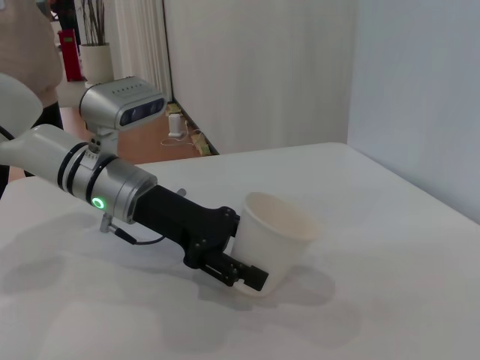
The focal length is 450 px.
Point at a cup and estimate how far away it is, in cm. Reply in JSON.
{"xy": [275, 232], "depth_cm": 37.9}
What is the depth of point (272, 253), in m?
0.389
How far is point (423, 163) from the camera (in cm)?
65.2
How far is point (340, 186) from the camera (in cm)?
65.2
